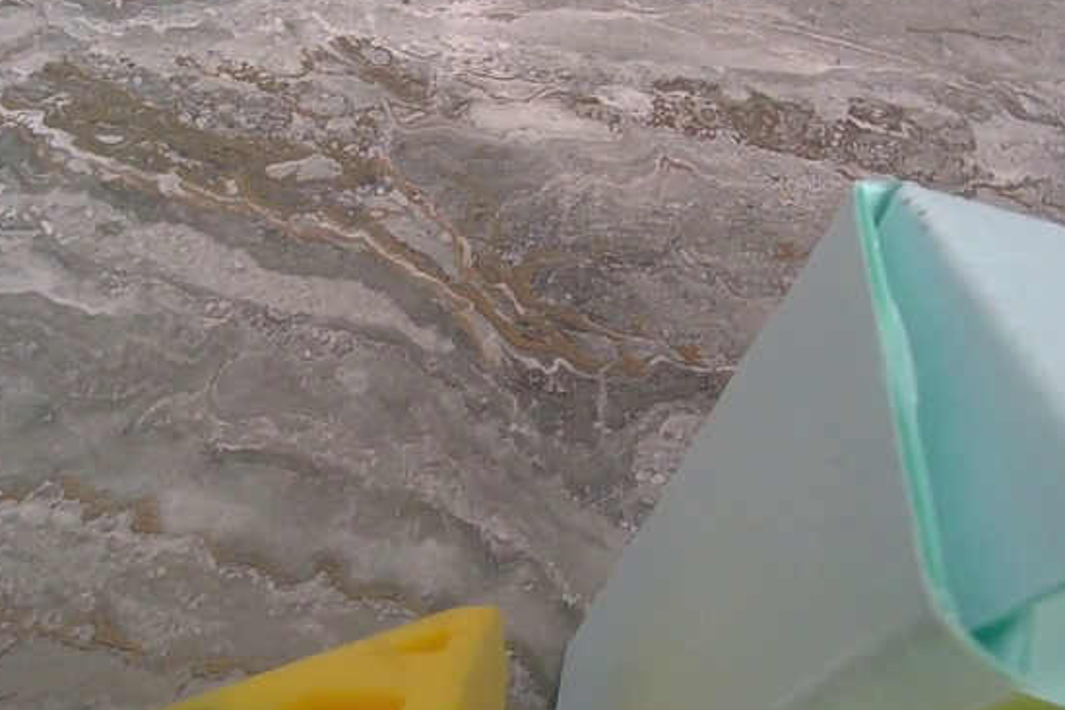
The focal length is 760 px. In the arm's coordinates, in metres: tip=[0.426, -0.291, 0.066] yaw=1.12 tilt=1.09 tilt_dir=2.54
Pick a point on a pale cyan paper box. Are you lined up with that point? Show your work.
Pale cyan paper box: at (934, 511)
Spot straight below the gripper: (611, 648)
Gap right in the picture ≈ 0.007 m
Gap up in the picture ≈ -0.005 m (as if seen from straight overhead; perspective puts the point's pixel above the landing spot)
Picture right, in the arm's axes = (cos(yaw), sin(yaw)) = (cos(1.12), sin(1.12)) = (0.436, 0.900)
Picture up, in the arm's axes = (-sin(yaw), cos(yaw)) = (-0.900, 0.436)
Move = gap right * picture right + gap up * picture up = 0.007 * (0.436, 0.900) + (-0.005) * (-0.900, 0.436) = (0.008, 0.004) m
Goal = tip + move = (0.426, -0.291) + (0.008, 0.004) = (0.434, -0.287) m
Length of the move = sqrt(0.008^2 + 0.004^2) = 0.009 m
Lined up (within 0.02 m)? 0.009 < 0.02, so yes
